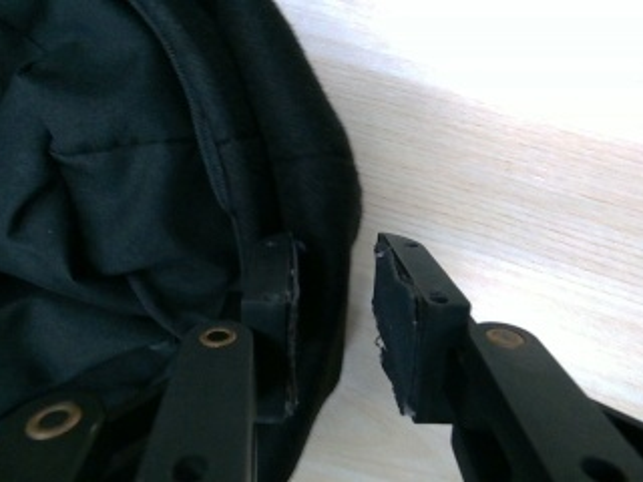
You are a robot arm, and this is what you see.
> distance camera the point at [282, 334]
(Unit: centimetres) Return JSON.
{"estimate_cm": 7.7}
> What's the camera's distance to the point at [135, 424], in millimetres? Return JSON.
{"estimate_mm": 62}
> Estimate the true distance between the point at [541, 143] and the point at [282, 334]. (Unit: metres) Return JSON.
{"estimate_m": 0.120}
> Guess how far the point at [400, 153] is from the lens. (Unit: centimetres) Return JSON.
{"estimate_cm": 15.8}
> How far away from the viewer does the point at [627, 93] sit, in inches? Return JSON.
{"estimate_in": 5.7}
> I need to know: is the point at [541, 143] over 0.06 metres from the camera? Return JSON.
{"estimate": true}
